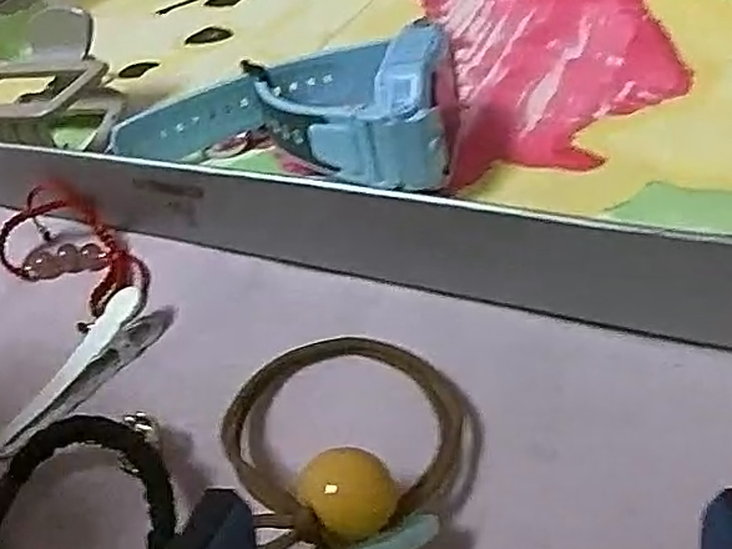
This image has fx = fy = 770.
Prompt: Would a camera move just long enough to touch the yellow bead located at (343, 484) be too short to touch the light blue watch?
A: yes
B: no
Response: A: yes

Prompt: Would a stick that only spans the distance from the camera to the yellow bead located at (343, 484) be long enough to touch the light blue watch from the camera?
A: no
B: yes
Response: A: no

